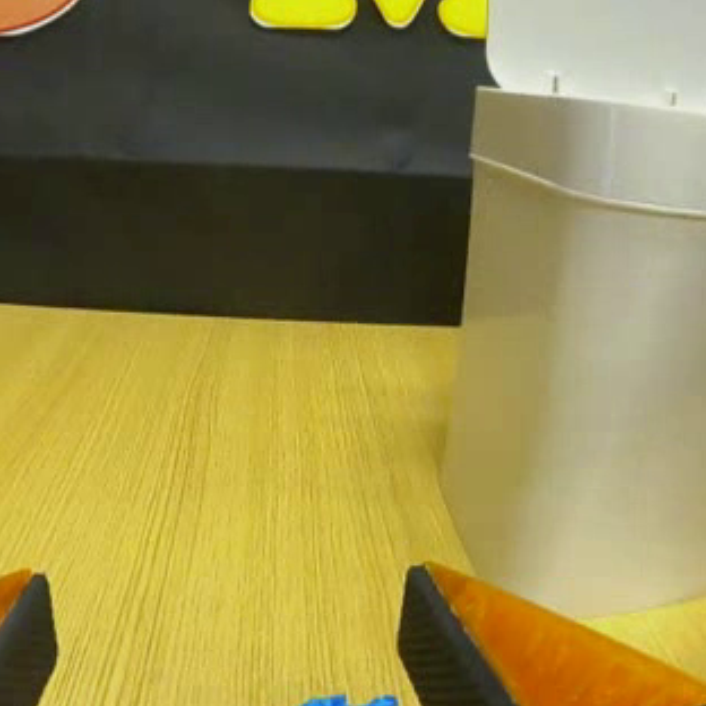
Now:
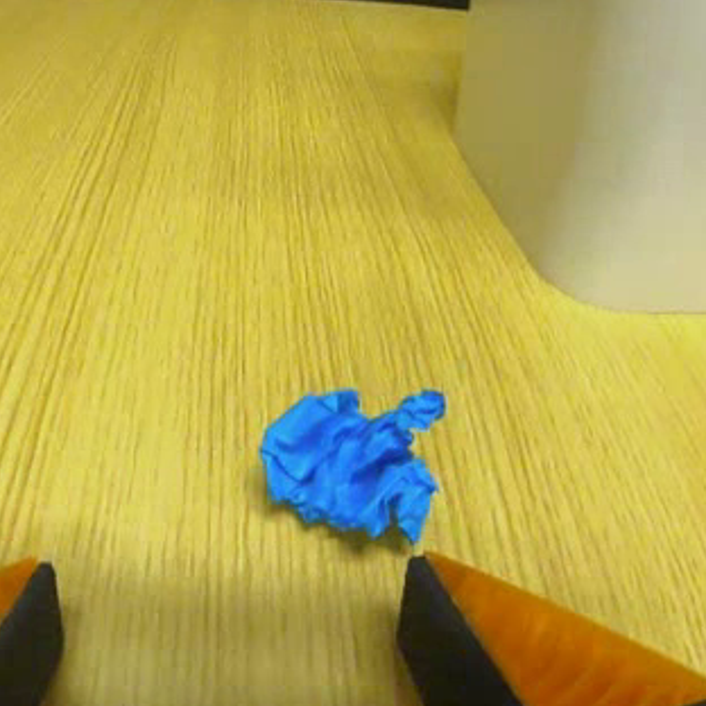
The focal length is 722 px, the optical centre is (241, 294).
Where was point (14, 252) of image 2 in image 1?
[104, 583]
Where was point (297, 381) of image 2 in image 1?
[308, 682]
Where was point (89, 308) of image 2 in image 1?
[163, 633]
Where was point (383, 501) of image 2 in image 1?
out of view
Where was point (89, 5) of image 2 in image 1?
[140, 321]
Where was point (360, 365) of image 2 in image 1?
[353, 676]
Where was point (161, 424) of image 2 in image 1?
out of view
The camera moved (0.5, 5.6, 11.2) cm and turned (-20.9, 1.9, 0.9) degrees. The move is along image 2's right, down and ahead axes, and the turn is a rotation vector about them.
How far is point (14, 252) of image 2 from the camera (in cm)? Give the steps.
Same point in image 1: (104, 583)
Lens distortion: too large to triangulate
Depth by eye: about 26.2 cm
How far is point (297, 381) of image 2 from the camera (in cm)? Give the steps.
Same point in image 1: (308, 682)
Lens distortion: too large to triangulate
Depth by eye: about 21.3 cm
